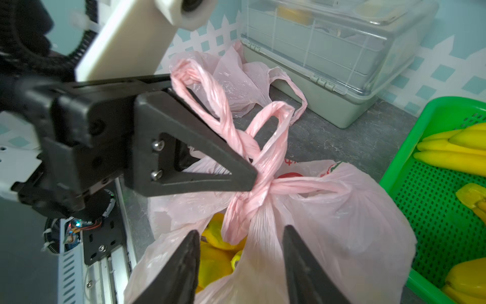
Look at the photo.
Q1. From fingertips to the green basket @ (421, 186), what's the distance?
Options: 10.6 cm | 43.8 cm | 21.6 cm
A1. 43.8 cm

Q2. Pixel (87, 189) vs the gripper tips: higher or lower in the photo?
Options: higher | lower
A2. higher

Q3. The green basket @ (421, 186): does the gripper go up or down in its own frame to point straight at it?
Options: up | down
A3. down

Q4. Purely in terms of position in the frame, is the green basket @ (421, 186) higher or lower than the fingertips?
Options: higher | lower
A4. higher

